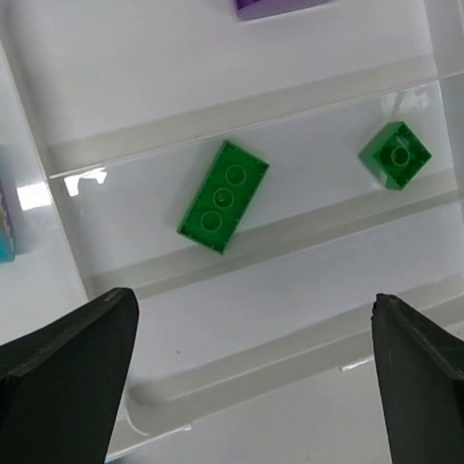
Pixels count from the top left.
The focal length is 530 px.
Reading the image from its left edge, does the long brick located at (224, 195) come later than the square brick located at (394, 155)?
No.
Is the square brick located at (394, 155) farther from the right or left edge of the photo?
Left.
